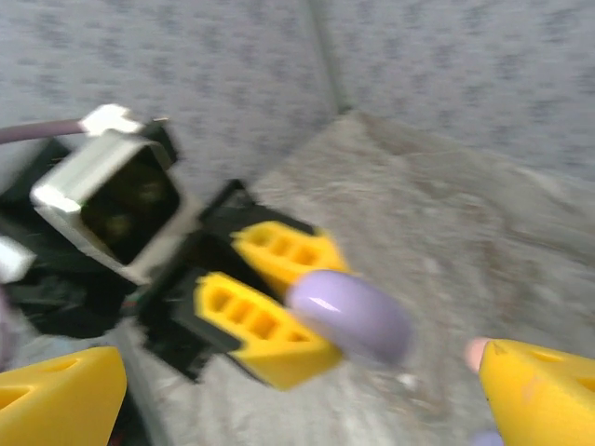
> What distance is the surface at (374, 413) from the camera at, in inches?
17.7 in
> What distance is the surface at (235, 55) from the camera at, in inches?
29.5 in
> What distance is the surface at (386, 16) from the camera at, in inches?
26.5 in
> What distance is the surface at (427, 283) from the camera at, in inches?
21.4 in
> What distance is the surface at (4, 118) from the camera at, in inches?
22.4 in
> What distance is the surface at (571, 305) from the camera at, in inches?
18.1 in
